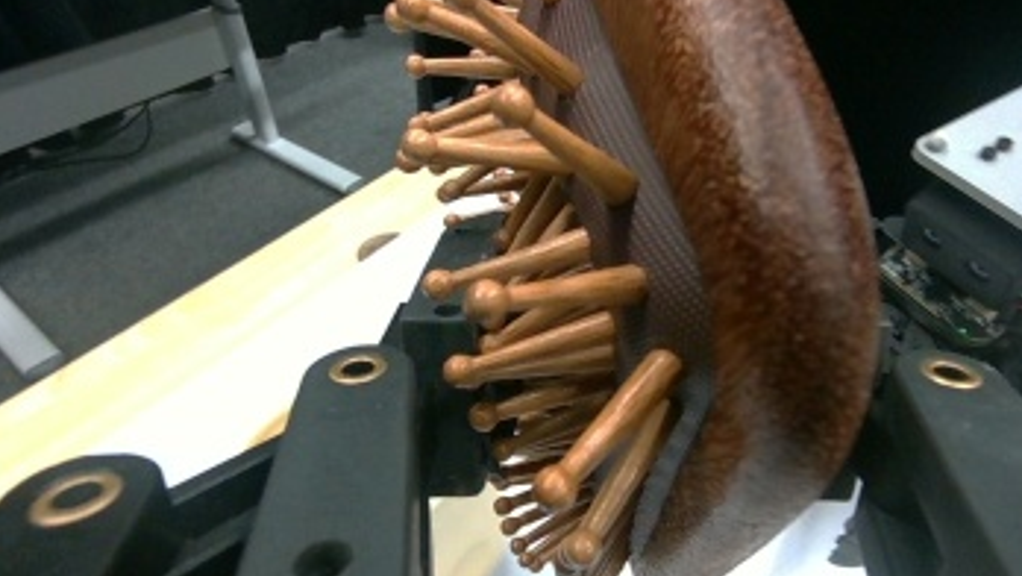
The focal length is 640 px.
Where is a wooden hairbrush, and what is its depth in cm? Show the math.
Location: (673, 301)
Endpoints: (466, 300), (864, 207)
Span in the image = √((864 − 466)² + (300 − 207)²) = 409 px
True span ≈ 4.4 cm
Depth = focal length × true span ÷ span in the image = 640 × 4.4 ÷ 409 = 6.9 cm
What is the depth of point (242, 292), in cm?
48.2
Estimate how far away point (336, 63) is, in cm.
219.9
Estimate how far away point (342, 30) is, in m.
2.367
